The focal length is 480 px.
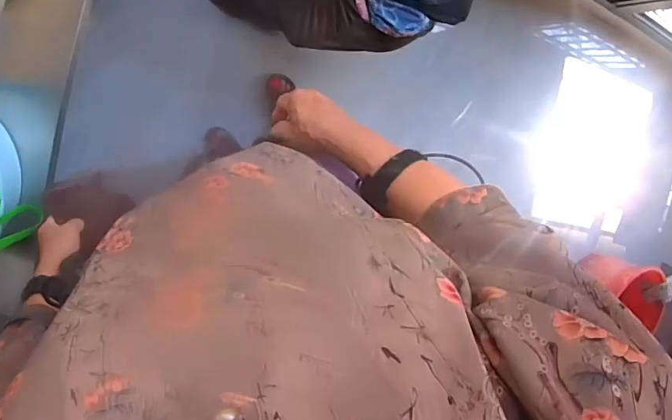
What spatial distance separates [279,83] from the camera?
1285mm

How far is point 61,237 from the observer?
0.550 meters

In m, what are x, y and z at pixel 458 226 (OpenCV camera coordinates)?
(0.102, 0.015, 0.391)

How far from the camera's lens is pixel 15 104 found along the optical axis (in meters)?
0.888

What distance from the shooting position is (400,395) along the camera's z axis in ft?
0.613

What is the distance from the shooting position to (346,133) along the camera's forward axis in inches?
20.03

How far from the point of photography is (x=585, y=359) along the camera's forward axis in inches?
6.98

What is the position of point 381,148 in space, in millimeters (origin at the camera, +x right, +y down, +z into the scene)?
(47, -61, 490)

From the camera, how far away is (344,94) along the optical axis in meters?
1.333

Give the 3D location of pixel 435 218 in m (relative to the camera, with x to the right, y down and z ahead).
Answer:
(0.087, 0.009, 0.413)

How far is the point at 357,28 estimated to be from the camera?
33.07 inches

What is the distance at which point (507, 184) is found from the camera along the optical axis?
4.891ft
